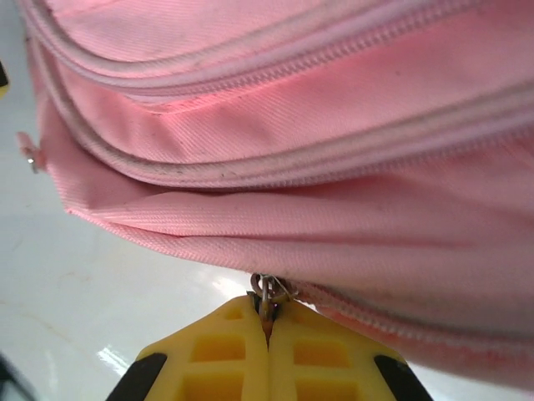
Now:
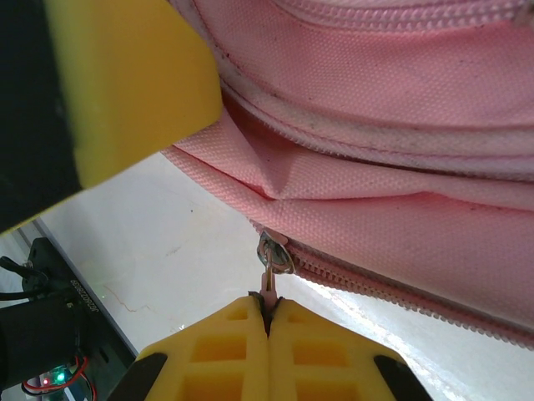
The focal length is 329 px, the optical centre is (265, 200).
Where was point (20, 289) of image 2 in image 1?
out of view
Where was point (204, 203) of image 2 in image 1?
[34, 196]
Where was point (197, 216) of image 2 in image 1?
[30, 209]
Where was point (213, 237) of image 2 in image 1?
[43, 223]
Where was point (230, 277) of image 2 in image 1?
[58, 252]
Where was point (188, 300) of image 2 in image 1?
[31, 283]
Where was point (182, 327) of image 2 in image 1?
[29, 310]
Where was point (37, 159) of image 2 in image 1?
out of view
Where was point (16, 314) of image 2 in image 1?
out of view
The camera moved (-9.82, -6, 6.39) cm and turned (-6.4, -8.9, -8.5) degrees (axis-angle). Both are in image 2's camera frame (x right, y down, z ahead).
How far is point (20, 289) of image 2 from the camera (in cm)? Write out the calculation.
Match in image 1: out of view, so can't triangulate
Estimated depth: about 38.3 cm
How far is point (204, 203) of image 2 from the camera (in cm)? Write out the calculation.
Match in image 1: (34, 196)
Lens distortion: small
Corrected for the turn = (34, 196) rotated by (6.4, 8.9, 8.5) degrees = (106, 133)
Shift in x = 106 - 204 = -98 px
Pixels from centre = 106 - 265 = -159 px
Depth = (focal length * move right - pixels from centre * move ahead) / shift = (329 * (-9.82) - (-159) * 6.39) / (-98) = (-3230.78 - (-1016.01)) / (-98) = -2214.77 / (-98) = 22.6 cm
